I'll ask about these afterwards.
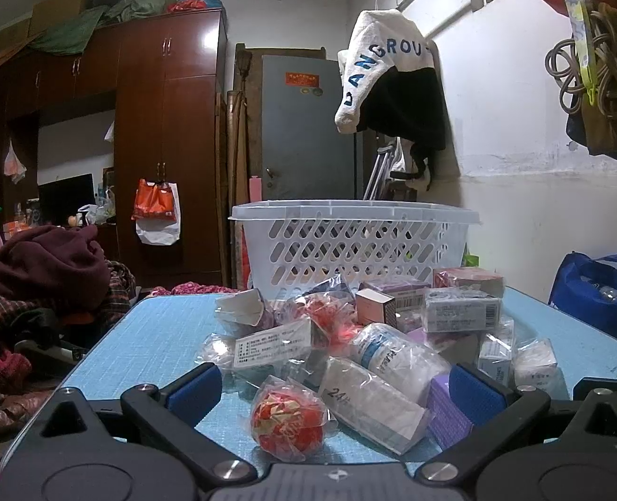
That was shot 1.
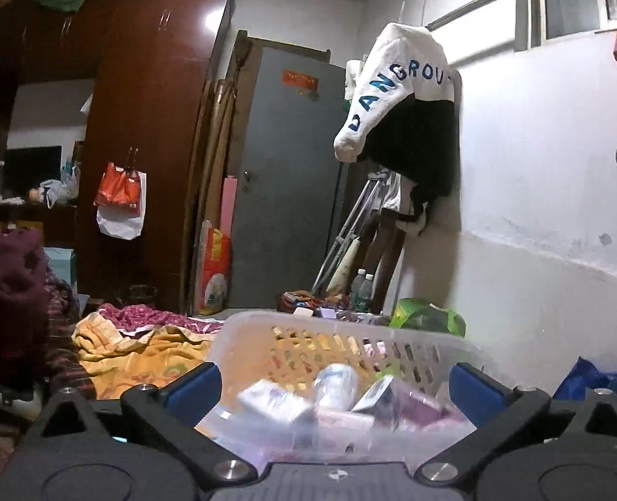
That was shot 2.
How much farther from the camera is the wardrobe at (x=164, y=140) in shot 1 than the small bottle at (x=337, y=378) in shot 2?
6.4 ft
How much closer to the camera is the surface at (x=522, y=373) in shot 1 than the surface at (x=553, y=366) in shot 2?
1.6 ft
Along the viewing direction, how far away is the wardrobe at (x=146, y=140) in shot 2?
6.6 ft
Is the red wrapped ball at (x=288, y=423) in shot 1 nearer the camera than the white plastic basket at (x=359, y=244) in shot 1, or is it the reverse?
The red wrapped ball
